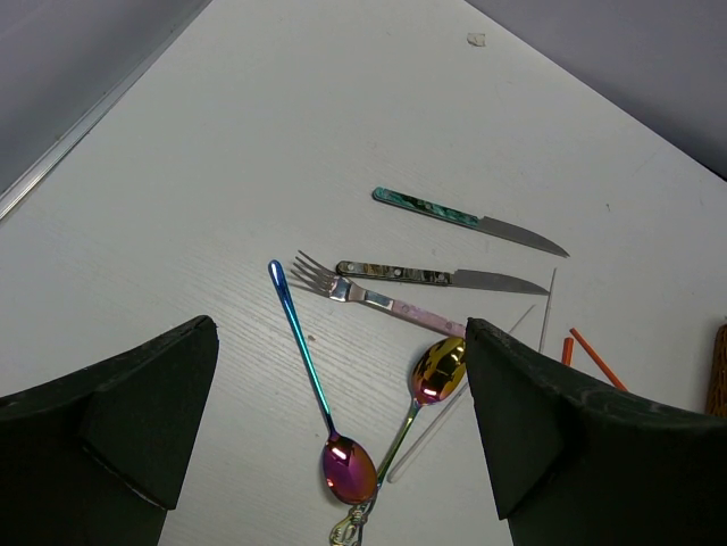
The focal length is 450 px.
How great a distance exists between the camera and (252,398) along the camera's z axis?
0.354 m

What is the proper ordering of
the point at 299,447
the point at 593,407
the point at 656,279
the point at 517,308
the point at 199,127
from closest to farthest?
the point at 593,407
the point at 299,447
the point at 199,127
the point at 517,308
the point at 656,279

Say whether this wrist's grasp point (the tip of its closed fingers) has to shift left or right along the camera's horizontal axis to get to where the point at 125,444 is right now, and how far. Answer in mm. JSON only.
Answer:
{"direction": "left", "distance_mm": 42}

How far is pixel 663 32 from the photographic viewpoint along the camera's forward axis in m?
0.522

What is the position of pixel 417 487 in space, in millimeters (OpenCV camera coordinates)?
(53, 176, 373)

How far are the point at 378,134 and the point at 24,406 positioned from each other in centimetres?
43.7

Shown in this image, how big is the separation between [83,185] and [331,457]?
29.7 cm

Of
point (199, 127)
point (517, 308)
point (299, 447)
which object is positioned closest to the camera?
point (299, 447)

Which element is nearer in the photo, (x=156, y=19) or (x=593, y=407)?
(x=593, y=407)

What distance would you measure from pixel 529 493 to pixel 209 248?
0.335 metres

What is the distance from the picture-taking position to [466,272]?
0.448 meters

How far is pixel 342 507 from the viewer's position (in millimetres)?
350

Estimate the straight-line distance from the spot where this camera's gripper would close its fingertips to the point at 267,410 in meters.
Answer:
0.233

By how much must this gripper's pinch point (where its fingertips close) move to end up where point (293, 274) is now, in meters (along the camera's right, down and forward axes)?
(-0.049, -0.019, 0.245)

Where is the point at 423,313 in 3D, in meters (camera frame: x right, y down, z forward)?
(0.063, 0.033, 0.413)

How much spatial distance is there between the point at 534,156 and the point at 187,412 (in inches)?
20.19

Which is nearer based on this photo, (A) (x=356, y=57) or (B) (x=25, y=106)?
(B) (x=25, y=106)

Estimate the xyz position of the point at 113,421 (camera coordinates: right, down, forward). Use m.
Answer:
(-0.048, 0.028, 0.087)

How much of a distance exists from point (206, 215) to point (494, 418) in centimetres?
33.0

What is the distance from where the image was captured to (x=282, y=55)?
1.511ft

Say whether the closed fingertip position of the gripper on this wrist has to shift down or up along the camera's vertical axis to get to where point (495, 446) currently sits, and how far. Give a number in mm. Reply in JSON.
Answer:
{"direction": "down", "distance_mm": 27}

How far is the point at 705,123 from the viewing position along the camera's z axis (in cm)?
59.3

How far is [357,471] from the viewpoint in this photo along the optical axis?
34.1 cm

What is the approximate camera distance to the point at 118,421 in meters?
0.089

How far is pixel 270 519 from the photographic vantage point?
0.333 meters

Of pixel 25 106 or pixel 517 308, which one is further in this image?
pixel 517 308
